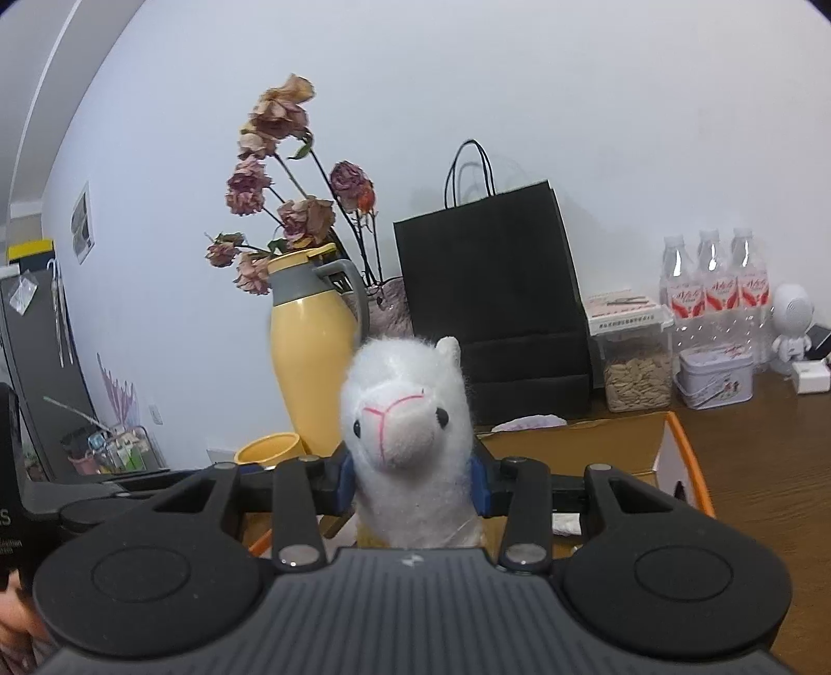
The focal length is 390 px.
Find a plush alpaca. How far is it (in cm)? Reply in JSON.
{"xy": [405, 416], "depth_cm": 10.3}
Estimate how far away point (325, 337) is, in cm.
49.2
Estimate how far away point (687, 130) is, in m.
0.41
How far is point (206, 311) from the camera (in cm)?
99.7
